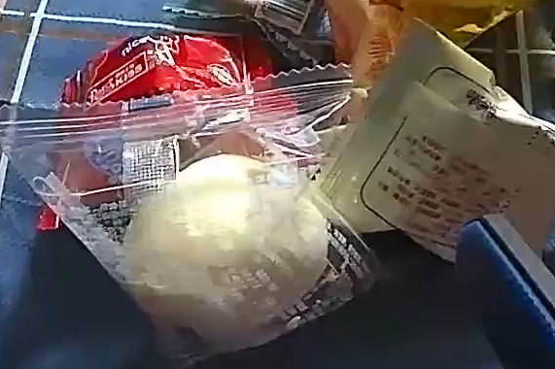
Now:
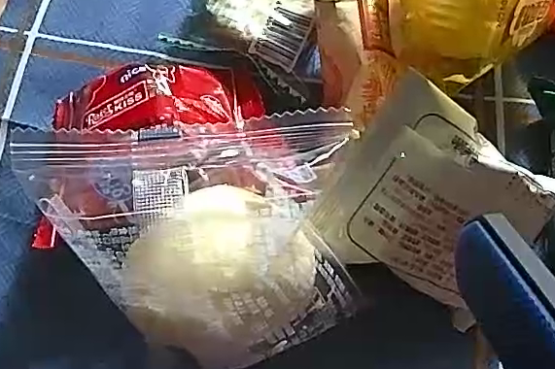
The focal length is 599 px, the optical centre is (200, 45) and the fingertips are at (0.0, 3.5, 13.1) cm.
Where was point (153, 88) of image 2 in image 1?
[153, 59]
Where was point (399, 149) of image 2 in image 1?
[410, 106]
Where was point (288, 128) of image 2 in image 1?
[284, 89]
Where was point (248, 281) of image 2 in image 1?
[246, 253]
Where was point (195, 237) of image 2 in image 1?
[190, 209]
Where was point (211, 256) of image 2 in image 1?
[207, 228]
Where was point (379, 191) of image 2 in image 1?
[392, 154]
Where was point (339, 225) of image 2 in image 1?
[352, 192]
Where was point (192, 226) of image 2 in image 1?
[187, 198]
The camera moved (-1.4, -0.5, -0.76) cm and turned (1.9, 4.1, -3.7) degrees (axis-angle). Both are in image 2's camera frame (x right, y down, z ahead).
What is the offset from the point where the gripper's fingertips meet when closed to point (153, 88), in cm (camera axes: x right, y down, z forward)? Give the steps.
Same point in image 1: (153, 59)
Lens distortion: small
With the camera's turn undone = (153, 59) rotated by (-1.9, -4.1, 3.7) degrees = (108, 75)
Parallax in x = 108 - 153 = -45 px
Pixels from centre = 108 - 200 = -92 px
Depth = (focal length · move right - pixels from centre · move ahead) / parallax = (599 · (-1.4) - (-92) · (-0.76)) / (-45) = (-838.6 - 69.92) / (-45) = -908.52 / (-45) = 20.2 cm
Right of the camera = (x - centre x) · depth / focal length = (153 - 200) · 20.2 / 599 = -1.6 cm
Down from the camera = (y - centre y) · depth / focal length = (88 - 45) · 20.2 / 599 = 1.5 cm
From the fingertips = (right, down, depth) - fingertips = (-1.6, 1.5, 20.2) - (0.0, 3.5, 13.1) = (-1.6, -2.0, 7.1) cm
Between the fingers? no
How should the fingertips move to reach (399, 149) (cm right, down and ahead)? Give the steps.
Same point in image 1: (410, 106)
Lens distortion: large, but it has little effect on this depth
With the camera's turn undone = (410, 106) rotated by (-1.9, -4.1, 3.7) degrees = (359, 136)
Parallax in x = 359 - 399 = -40 px
Pixels from centre = 359 - 200 = 159 px
Depth = (focal length · move right - pixels from centre · move ahead) / parallax = (599 · (-1.4) - 159 · (-0.76)) / (-40) = (-838.6 - (-120.84)) / (-40) = -717.76 / (-40) = 17.9 cm
Right of the camera ≈ 6.3 cm
Down from the camera ≈ 3.2 cm
From the fingertips = (right, down, depth) - fingertips = (6.3, 3.2, 17.9) - (0.0, 3.5, 13.1) = (6.3, -0.3, 4.8) cm
Between the fingers? no
